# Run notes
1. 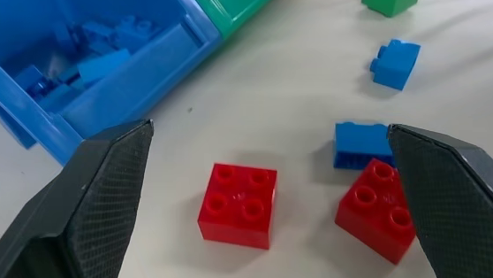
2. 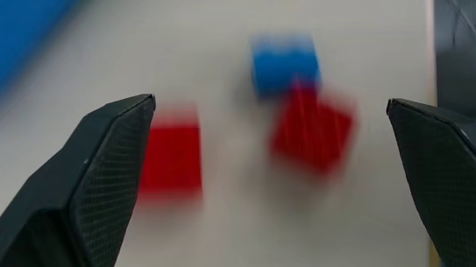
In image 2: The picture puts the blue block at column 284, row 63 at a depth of 6.9 inches.
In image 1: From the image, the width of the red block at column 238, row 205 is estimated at 1.2 inches.
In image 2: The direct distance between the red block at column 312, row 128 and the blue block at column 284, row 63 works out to 1.6 inches.
